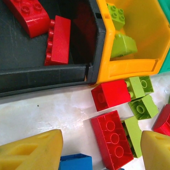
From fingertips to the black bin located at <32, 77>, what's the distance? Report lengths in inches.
about 3.4 inches
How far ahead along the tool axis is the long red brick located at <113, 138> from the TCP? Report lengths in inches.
about 2.3 inches
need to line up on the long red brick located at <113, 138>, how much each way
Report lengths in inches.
right 0.6 inches, down 2.5 inches
